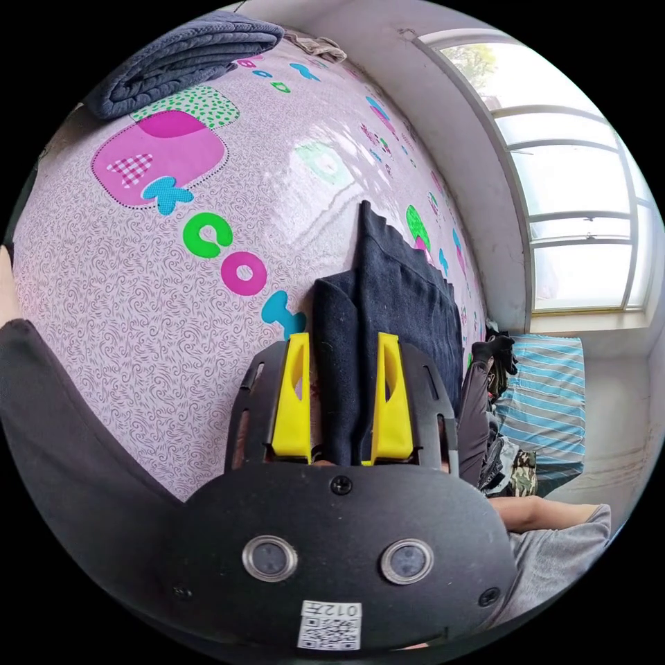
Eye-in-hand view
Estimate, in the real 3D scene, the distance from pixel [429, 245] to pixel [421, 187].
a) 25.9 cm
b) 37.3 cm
a
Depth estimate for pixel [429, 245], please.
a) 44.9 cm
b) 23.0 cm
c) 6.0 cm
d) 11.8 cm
a
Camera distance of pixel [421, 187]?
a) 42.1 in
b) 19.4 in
b
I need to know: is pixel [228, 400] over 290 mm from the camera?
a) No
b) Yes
a
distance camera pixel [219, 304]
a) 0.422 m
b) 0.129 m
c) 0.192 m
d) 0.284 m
b
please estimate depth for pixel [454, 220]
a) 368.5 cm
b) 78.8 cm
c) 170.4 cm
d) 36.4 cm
b
